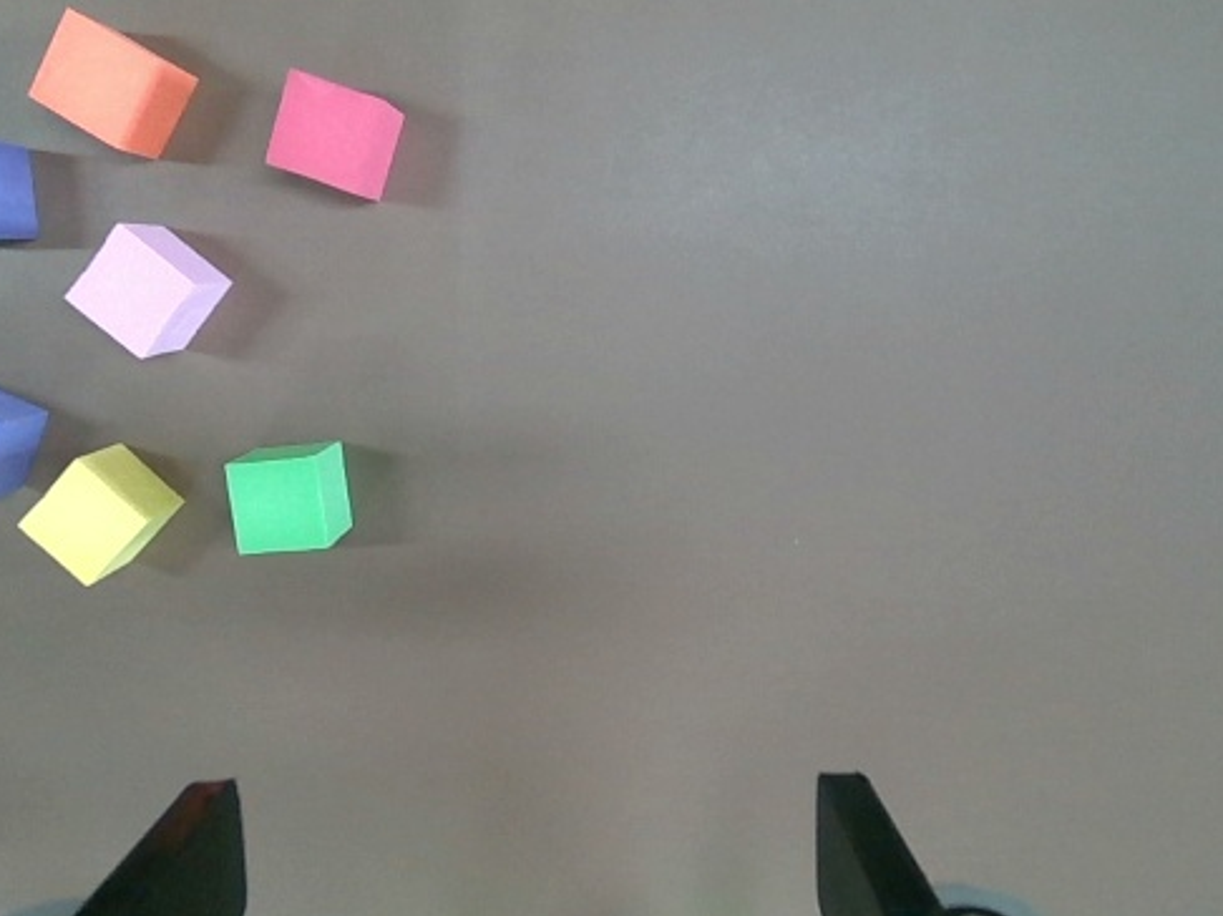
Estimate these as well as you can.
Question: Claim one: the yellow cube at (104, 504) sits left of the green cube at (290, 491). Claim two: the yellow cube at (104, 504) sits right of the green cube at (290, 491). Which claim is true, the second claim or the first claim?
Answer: the first claim

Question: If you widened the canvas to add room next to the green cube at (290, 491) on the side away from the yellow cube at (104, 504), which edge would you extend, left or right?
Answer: right

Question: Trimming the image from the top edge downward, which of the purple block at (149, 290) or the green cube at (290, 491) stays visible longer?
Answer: the green cube

